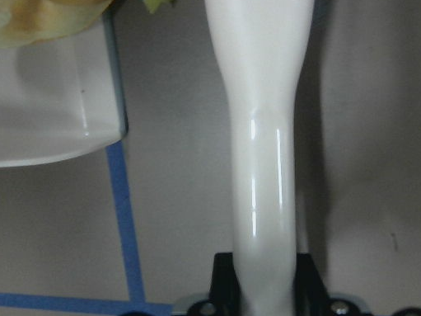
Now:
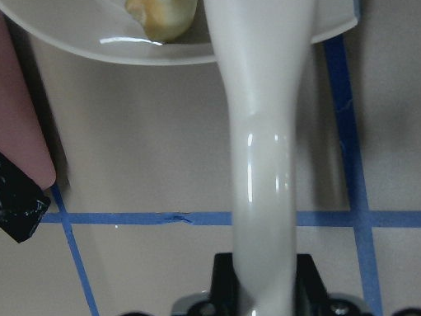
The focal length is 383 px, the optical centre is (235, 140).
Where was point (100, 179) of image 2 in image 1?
out of view
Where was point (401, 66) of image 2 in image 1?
[169, 175]
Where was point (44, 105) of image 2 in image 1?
out of view
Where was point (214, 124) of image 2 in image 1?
[4, 206]
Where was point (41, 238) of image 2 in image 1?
out of view
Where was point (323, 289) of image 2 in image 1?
on the gripper
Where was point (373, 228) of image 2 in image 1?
out of view
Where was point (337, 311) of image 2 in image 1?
on the gripper
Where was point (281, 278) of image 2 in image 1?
moved
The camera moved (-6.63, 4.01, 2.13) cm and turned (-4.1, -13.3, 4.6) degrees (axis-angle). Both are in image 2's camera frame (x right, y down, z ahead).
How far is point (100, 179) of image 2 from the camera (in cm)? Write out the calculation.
In image 1: out of view, so can't triangulate
Depth by eye ≈ 28.9 cm
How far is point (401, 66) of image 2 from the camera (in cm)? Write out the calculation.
In image 1: (169, 175)
Lens distortion: small
Without the rotation = (169, 175) rotated by (4.1, 13.3, -4.6) degrees = (260, 149)
Parallax in x = 260 − 401 = -141 px
Pixels from centre = 260 − 235 = 25 px
Depth = (focal length × move right − pixels from centre × move ahead) / parallax = (383 × (-6.63) − 25 × 2.13) / (-141) = (-2539.29 − 53.25) / (-141) = -2592.54 / (-141) = 18.4 cm
